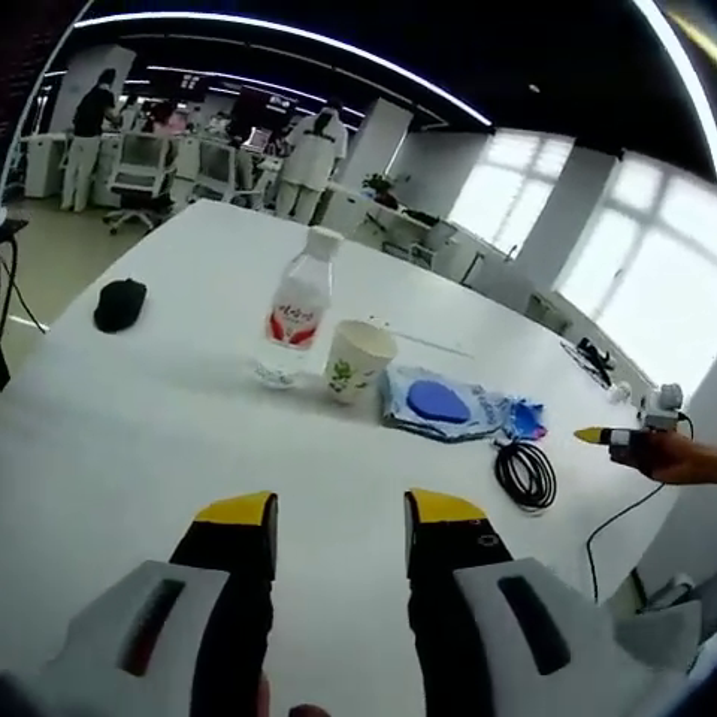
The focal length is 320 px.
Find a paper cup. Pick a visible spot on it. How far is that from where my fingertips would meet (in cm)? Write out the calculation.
Where the fingertips would meet: pixel (335, 479), depth ≈ 12.4 cm
Paper cup: pixel (357, 359), depth ≈ 32.9 cm
Ahead = object depth − fingertip depth = 32.9 − 12.4 = 20.5 cm
Right of the fingertips ≈ 1.9 cm
Down from the fingertips ≈ -4.9 cm
Distance = √(ahead² + right² + down²) = √(20.5² + 1.9² + (-4.9)²) = 21.2 cm
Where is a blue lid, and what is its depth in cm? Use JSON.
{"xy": [433, 405], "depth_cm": 41.8}
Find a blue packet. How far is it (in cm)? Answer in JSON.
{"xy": [522, 418], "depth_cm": 48.8}
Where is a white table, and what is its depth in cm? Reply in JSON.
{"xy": [153, 433], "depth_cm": 23.7}
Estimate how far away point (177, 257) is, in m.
0.50
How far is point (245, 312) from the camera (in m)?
0.44
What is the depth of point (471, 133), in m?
3.83
